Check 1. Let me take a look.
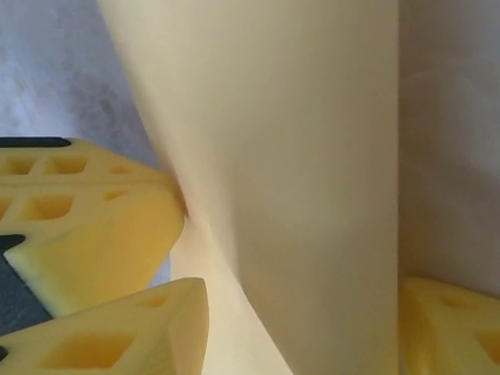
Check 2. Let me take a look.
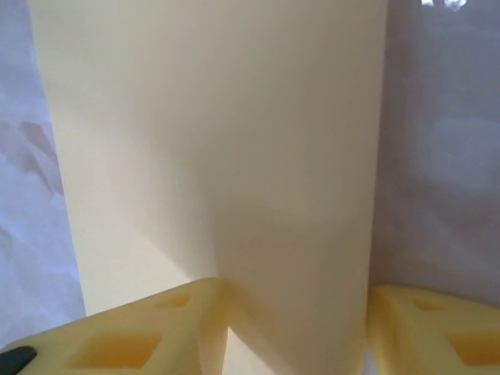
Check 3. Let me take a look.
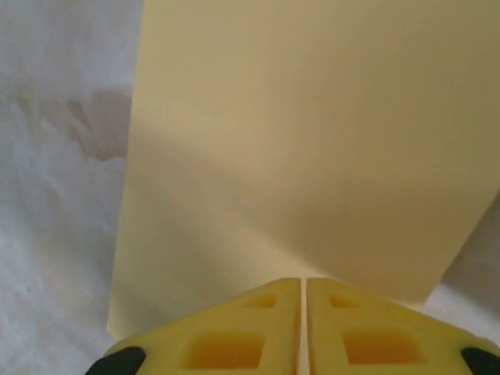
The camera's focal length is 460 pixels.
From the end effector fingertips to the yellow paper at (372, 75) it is 4.8 centimeters.
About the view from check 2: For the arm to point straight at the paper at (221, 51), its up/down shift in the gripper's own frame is 4.8 centimeters up.
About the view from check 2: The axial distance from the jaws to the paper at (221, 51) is 1.3 centimeters.
